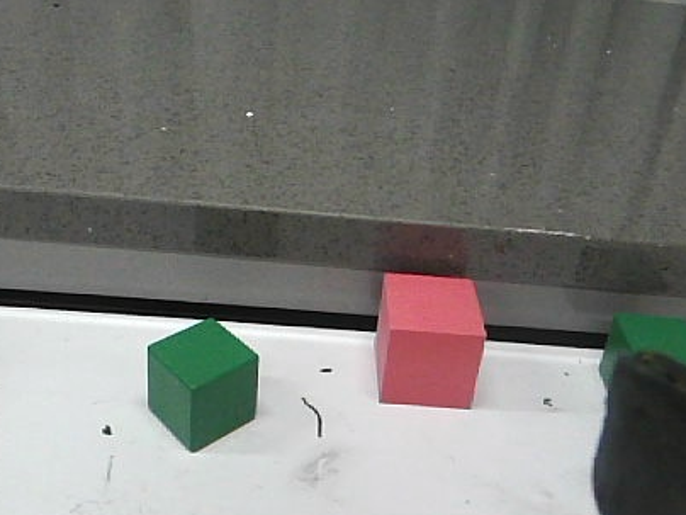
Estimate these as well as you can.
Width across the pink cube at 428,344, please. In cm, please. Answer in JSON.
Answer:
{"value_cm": 6.4}
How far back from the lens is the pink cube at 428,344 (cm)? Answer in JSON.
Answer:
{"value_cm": 50.5}
